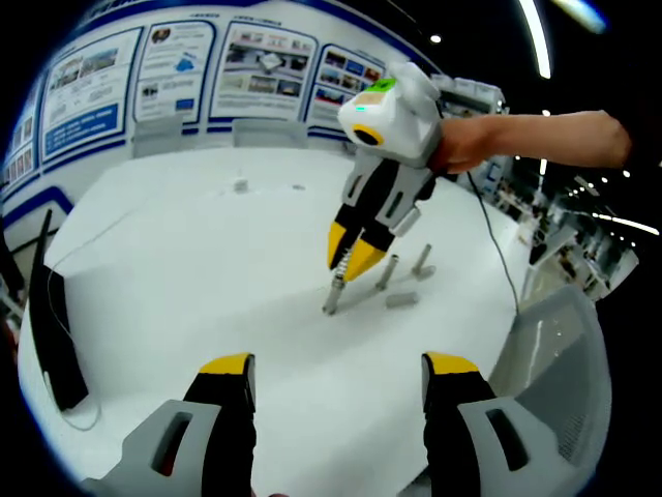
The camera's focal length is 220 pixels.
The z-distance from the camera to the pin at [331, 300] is 0.247 m.
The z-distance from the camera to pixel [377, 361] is 0.219 m.
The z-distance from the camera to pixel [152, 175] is 0.481 m.
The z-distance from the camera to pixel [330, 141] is 2.434 m.
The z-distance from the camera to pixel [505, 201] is 4.270 m.
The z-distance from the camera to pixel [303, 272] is 0.312 m.
